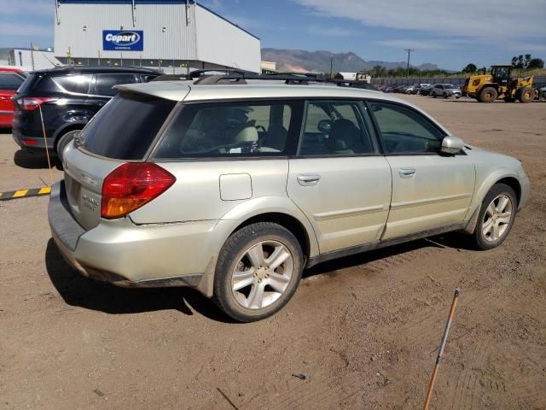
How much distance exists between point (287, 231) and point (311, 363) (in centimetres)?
92

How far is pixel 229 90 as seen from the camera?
332cm

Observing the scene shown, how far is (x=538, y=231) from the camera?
5.62m

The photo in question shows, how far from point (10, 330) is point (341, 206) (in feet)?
8.25

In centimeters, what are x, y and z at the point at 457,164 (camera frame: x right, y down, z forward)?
(172, -38, 441)

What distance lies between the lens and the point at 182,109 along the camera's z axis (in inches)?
121

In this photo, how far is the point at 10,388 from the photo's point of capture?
106 inches

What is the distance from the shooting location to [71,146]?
3.82 meters

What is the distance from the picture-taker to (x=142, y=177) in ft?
9.45

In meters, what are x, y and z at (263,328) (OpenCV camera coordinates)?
(-0.07, 0.89, 3.41)

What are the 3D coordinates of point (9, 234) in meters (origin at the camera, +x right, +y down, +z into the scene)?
(-2.81, 0.31, 5.05)

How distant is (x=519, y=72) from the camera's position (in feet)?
227

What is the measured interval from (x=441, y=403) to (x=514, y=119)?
2211cm

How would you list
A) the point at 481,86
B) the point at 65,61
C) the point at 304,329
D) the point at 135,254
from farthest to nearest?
the point at 65,61 → the point at 481,86 → the point at 304,329 → the point at 135,254

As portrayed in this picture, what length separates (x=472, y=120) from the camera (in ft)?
68.3

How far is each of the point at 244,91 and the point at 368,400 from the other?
217 centimetres

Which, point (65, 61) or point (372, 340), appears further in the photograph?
point (65, 61)

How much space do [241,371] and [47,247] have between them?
2.77 metres

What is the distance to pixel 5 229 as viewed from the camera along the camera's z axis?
5.21 meters

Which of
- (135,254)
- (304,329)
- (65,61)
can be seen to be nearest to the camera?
(135,254)

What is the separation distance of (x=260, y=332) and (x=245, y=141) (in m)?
1.36

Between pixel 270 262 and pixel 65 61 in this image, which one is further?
pixel 65 61
